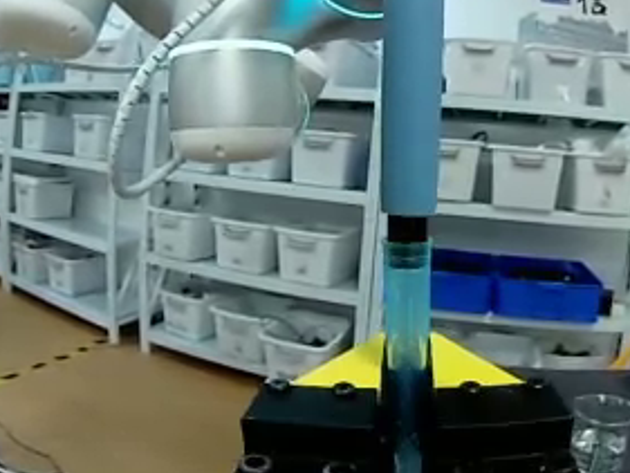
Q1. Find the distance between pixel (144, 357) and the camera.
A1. 90.9 in

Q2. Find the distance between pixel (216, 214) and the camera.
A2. 105.7 in

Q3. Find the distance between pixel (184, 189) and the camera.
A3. 108.4 in

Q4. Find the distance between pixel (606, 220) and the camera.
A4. 59.5 in

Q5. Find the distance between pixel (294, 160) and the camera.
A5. 79.2 in

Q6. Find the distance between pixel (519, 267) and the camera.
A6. 81.8 in

